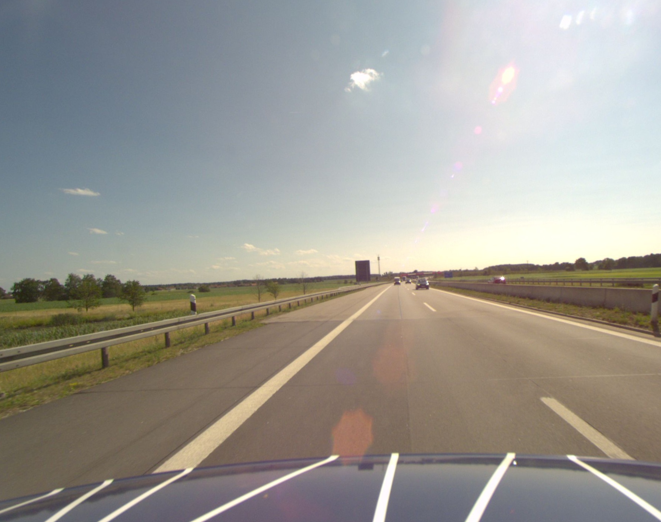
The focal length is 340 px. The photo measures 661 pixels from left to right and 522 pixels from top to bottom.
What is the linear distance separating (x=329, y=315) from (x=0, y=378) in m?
12.3

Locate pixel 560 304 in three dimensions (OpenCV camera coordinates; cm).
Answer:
(1075, 197, 1422)

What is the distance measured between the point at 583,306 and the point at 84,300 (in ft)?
326

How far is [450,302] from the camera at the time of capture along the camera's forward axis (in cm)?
2199

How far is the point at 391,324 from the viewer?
12.3 m

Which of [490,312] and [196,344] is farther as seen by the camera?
[490,312]

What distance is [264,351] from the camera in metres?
8.56

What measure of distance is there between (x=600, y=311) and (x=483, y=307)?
6.47 m

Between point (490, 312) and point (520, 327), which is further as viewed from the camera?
point (490, 312)

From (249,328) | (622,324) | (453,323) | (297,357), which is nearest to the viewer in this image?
(297,357)

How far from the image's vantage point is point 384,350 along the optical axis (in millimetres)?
7775

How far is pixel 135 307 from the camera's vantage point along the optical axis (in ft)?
286

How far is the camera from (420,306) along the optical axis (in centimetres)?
1981

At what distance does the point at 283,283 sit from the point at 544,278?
45.4 metres

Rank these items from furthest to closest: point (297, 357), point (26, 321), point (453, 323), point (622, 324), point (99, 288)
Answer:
point (99, 288) > point (26, 321) > point (453, 323) > point (622, 324) > point (297, 357)

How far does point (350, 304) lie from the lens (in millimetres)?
23489

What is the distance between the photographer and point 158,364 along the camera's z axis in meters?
7.95

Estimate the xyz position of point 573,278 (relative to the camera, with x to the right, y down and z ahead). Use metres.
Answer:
(29.23, 1.94, 36.34)

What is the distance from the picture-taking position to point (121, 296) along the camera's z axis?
86.3 m

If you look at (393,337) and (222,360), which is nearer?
(222,360)

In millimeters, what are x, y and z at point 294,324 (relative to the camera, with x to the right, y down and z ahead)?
(-1280, 2494, 13877)

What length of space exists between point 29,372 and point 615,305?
15153mm

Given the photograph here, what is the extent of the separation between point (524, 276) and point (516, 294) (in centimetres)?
3995
